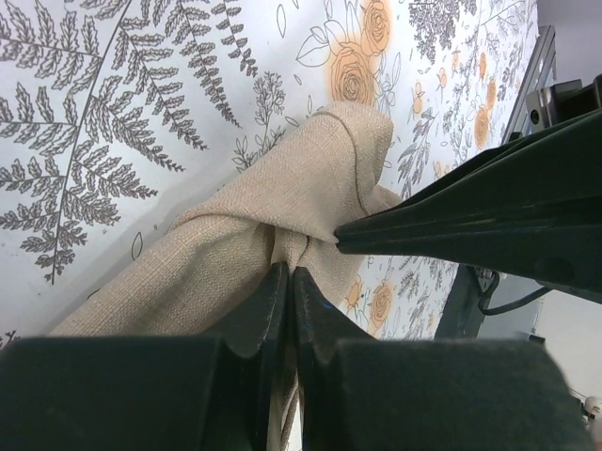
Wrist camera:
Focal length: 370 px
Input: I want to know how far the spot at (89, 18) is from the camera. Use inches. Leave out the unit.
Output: 4.0
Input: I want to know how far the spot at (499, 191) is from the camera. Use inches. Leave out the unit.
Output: 4.2
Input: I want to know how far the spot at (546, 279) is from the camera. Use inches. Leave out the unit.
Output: 4.0
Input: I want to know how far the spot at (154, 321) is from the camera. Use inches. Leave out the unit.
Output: 4.7
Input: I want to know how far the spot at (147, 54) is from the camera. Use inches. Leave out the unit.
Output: 4.5
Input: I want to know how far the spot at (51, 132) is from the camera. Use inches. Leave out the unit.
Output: 3.9
